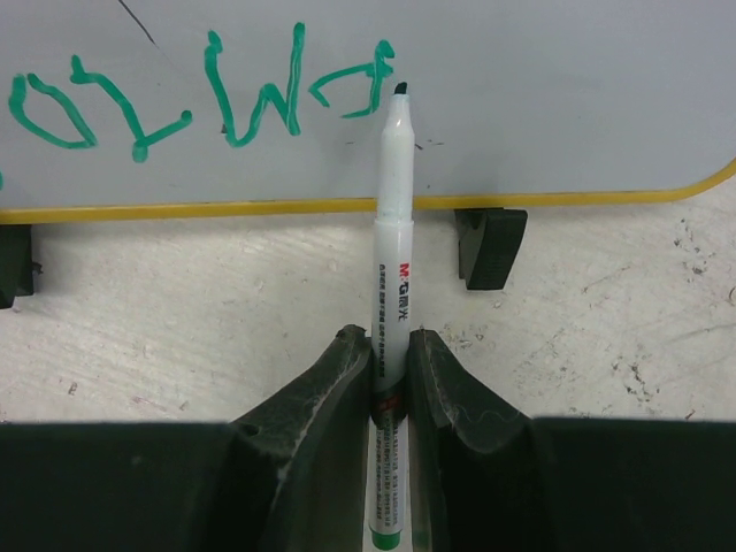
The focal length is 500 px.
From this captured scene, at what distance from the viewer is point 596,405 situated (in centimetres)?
18.7

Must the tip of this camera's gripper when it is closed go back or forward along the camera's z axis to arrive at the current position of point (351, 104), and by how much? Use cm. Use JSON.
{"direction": "back", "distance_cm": 2.7}

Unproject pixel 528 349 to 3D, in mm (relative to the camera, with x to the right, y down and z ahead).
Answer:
(60, 27, 184)

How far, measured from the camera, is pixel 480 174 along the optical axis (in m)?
0.15

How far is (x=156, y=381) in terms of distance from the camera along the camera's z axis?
17.0 centimetres

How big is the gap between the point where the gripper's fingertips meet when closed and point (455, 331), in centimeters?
4.1

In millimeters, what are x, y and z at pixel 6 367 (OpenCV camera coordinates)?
(-115, 29, 165)

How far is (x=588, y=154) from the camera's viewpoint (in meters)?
0.14

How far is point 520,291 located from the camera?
0.18 metres

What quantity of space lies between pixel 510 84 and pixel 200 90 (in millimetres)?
73

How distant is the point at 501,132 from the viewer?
0.13m

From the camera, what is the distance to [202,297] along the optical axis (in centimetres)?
17.1

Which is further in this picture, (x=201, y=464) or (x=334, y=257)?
(x=334, y=257)

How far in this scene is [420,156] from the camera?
140 mm

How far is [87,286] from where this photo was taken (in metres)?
0.17

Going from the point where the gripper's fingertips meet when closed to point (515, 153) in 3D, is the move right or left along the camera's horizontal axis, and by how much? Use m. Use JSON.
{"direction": "right", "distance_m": 0.036}

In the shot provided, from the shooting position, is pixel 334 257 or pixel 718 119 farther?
pixel 334 257

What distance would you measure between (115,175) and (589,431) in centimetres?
13.7

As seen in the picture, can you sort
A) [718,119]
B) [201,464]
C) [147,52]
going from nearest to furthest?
1. [201,464]
2. [147,52]
3. [718,119]

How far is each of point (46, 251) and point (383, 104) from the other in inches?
4.77

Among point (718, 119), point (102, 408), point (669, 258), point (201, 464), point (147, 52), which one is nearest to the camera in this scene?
point (201, 464)

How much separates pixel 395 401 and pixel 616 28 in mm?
103

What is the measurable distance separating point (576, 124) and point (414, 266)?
0.07m

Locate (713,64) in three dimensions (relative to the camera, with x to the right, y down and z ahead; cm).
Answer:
(8.7, -5.3, 11.9)

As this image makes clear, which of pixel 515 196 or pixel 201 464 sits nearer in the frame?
pixel 201 464

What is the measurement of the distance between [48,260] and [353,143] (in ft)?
0.36

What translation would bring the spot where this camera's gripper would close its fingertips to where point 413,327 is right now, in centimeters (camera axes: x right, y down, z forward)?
(1.0, 0.0, 3.0)
